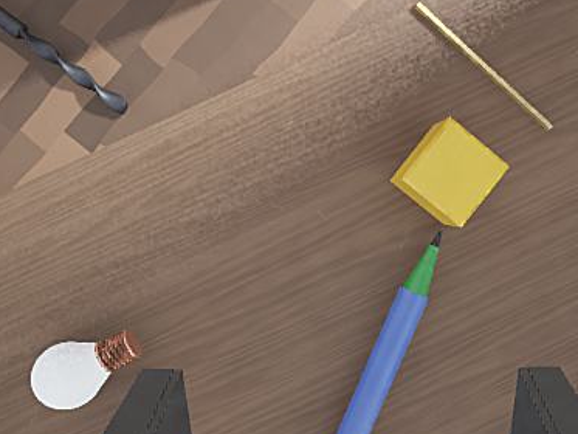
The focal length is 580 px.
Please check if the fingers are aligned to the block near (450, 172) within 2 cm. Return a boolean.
False
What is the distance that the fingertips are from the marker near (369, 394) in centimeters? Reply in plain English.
roughly 8.9 cm
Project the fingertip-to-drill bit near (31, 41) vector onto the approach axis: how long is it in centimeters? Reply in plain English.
I'd say 11.3 cm.
